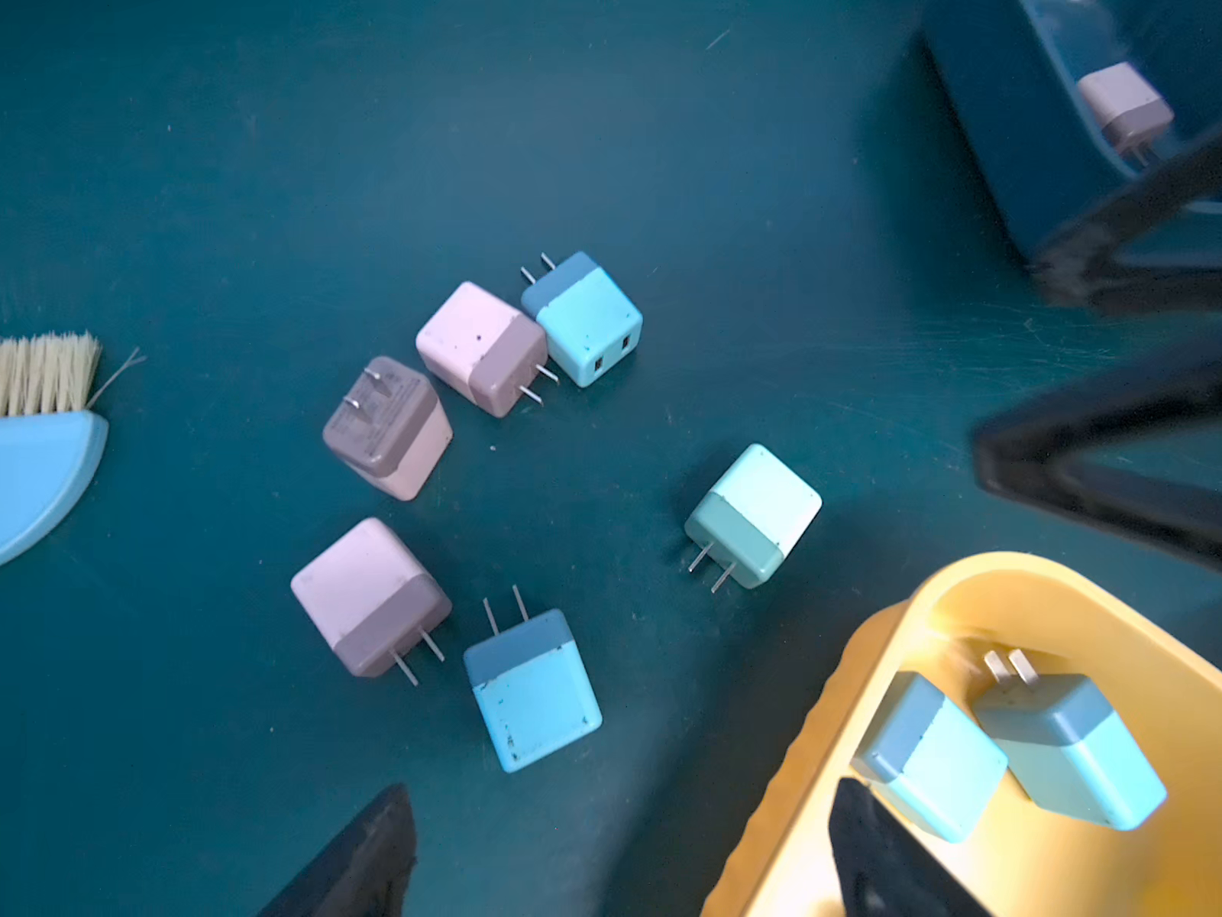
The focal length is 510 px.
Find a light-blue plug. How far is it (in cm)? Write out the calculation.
Position in the image: (1082, 769)
Edge pixels: (1014, 773), (1112, 707)
Size in the image = sqrt((1112 - 1014)^2 + (773 - 707)^2) = 118 px
True size ≈ 4.3 cm
Depth = focal length * true size / size in the image = 510 * 4.3 / 118 = 18.6 cm
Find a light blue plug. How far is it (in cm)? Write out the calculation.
Position in the image: (578, 303)
Edge pixels: (548, 336), (612, 280)
Size in the image = sqrt((612 - 548)^2 + (336 - 280)^2) = 85 px
True size ≈ 3.9 cm
Depth = focal length * true size / size in the image = 510 * 3.9 / 85 = 23.4 cm
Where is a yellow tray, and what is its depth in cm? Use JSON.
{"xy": [1168, 864], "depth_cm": 19.3}
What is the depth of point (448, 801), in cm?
19.7
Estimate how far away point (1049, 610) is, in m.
0.178
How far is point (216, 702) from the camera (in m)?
0.201
